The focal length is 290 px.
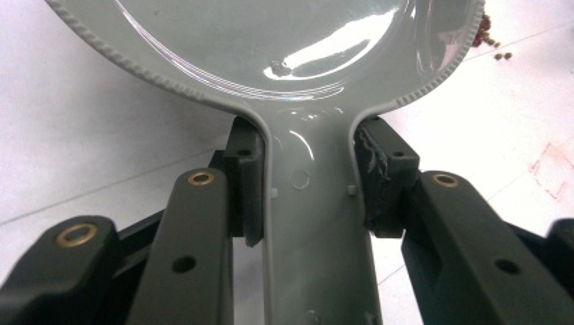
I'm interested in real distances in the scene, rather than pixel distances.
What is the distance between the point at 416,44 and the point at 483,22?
0.659 ft

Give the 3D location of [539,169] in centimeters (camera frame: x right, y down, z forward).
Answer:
(17.6, 0.5, 20.3)

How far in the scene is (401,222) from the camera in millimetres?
80

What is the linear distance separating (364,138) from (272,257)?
1.72 inches

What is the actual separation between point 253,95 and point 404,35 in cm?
7.1

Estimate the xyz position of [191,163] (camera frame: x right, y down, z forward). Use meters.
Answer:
(-0.044, 0.000, 0.136)

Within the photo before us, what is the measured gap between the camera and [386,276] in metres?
0.141

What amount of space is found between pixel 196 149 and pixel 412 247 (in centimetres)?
10.3

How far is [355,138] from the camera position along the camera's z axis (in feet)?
0.306

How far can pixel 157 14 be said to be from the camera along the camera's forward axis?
10.6 cm

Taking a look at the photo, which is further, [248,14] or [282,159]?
[248,14]

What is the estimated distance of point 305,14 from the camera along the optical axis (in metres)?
0.123

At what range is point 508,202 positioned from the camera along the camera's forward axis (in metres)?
0.183

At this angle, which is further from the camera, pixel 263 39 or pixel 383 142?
pixel 263 39

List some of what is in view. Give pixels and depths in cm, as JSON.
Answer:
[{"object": "beans", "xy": [486, 31], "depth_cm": 25.5}, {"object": "dustpan handle", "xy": [314, 224], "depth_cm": 8.6}]

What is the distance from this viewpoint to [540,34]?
0.923ft

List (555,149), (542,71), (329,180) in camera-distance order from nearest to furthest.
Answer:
(329,180) → (555,149) → (542,71)

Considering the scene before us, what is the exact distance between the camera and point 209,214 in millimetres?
61
